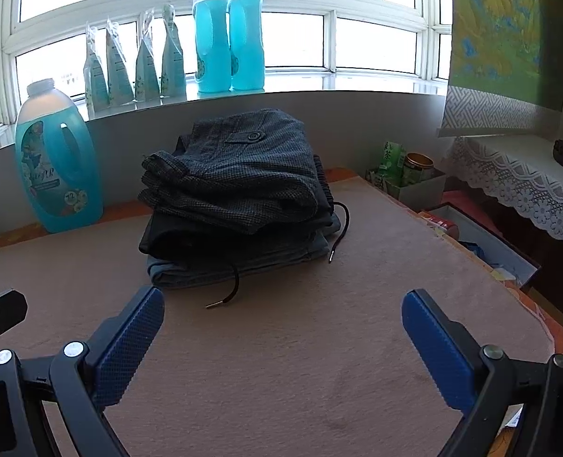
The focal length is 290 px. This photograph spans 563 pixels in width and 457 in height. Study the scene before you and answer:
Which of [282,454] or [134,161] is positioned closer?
[282,454]

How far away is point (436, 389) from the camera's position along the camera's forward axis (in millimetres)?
210

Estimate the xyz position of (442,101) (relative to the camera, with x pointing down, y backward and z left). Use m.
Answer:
(-0.368, -0.701, -0.481)

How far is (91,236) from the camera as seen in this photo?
41.8 centimetres

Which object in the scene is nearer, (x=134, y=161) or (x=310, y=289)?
(x=310, y=289)

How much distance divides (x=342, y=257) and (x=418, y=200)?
0.360 meters

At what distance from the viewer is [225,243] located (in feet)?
1.075

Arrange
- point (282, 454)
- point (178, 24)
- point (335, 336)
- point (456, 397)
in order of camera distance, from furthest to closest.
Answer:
point (178, 24), point (335, 336), point (282, 454), point (456, 397)

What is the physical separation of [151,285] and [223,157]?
0.202 metres

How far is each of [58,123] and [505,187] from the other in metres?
1.078

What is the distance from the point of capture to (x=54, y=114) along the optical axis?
337 mm

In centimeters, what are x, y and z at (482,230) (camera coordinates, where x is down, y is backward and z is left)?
(1.2, -55.8, -46.9)

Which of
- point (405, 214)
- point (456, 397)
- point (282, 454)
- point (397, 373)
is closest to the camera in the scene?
point (456, 397)

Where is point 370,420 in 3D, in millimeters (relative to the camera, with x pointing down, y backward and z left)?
(163, -195, -74)

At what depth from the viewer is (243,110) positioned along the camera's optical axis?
0.529m

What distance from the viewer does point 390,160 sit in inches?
24.99

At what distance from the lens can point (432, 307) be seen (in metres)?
0.089

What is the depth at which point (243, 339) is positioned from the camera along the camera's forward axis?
0.897 feet

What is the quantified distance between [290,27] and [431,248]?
1.267 m

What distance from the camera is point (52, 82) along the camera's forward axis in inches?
12.74

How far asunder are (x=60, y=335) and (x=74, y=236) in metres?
0.230

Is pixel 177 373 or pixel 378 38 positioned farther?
pixel 378 38

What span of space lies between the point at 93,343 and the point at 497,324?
37.8 centimetres
